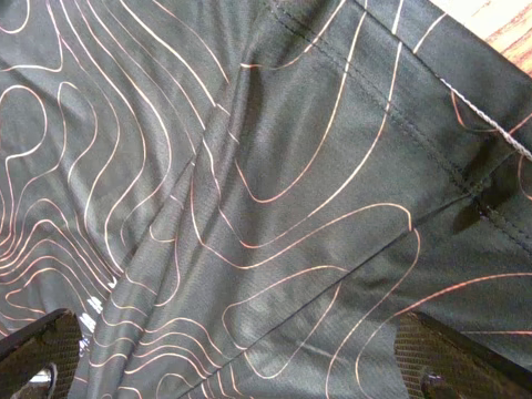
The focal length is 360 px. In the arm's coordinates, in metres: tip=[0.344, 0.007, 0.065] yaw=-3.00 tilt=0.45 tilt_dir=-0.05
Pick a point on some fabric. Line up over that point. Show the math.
Fabric: at (234, 186)
Where the gripper would land: (311, 226)
Offset right in the picture ≈ -0.038 m
Offset up in the picture ≈ 0.012 m
Picture right, in the arm's axes = (cos(yaw), sin(yaw)) = (cos(-3.00), sin(-3.00)) = (-0.990, -0.141)
Picture up, in the arm's axes = (-sin(yaw), cos(yaw)) = (0.141, -0.990)
Move = offset right × picture right + offset up × picture up = -0.038 × (-0.990, -0.141) + 0.012 × (0.141, -0.990) = (0.039, -0.007) m
New position = tip + move = (0.344, 0.007) + (0.039, -0.007) = (0.383, 0.000) m
Length of the move = √(0.039² + (-0.007)²) = 0.040 m
Lined up before moving (within 0.02 m)? 0.040 ≥ 0.02, so no
